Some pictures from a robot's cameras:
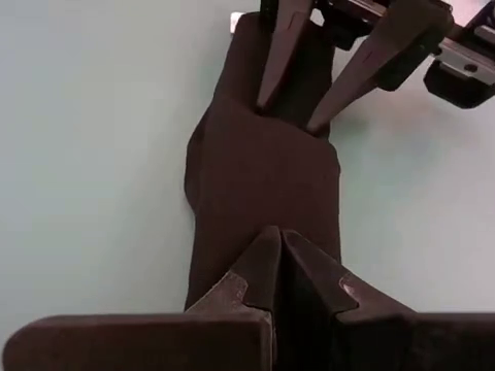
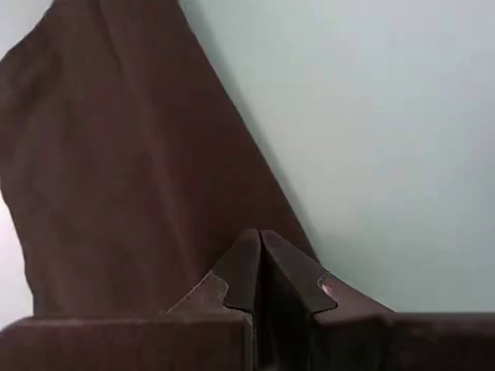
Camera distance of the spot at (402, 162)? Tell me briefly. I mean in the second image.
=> Estimated at 13.4 centimetres.
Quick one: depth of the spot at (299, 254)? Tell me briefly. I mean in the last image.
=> Close to 8.6 centimetres.
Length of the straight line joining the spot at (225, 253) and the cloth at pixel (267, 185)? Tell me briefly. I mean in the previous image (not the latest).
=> About 3.3 centimetres apart.
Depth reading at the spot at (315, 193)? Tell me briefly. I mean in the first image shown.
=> The depth is 13.3 centimetres.
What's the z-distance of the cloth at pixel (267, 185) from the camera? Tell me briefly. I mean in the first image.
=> 12.9 centimetres from the camera.
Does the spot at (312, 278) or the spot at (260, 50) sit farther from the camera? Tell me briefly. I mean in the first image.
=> The spot at (260, 50).
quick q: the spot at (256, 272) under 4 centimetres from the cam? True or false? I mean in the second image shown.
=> False
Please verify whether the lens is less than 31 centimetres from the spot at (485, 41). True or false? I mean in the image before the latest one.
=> True
